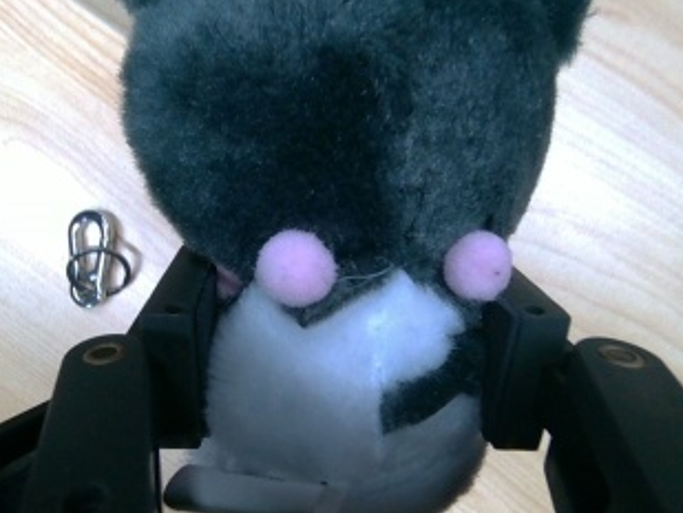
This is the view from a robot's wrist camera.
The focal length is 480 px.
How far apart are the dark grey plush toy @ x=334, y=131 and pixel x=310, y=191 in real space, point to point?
roughly 0.4 inches
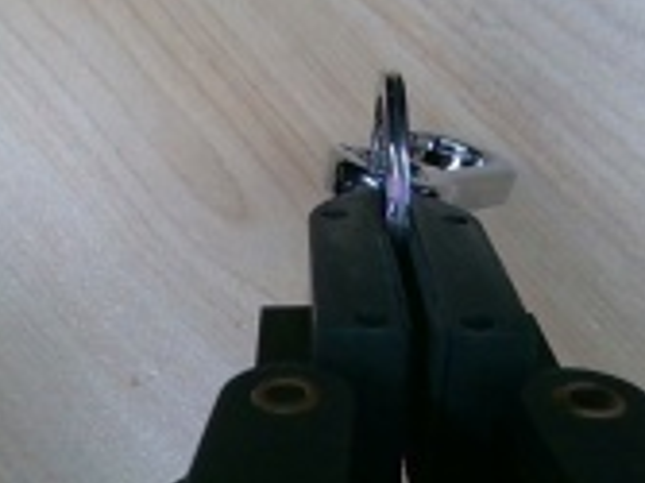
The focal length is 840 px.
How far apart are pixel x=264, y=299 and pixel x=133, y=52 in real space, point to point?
roughly 2.3 inches
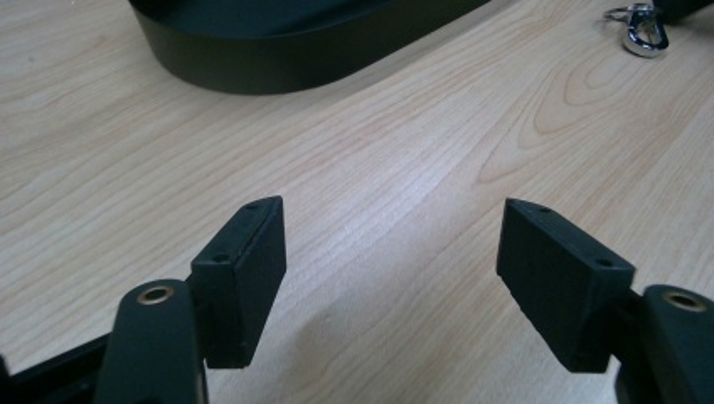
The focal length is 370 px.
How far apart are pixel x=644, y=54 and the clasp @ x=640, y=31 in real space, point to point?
roughly 0.7 inches
